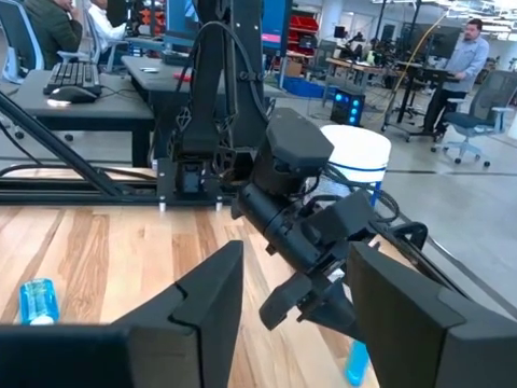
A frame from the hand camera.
The gap between the jaw tips and the small teal bottle at (39, 306) is about 15.7in.
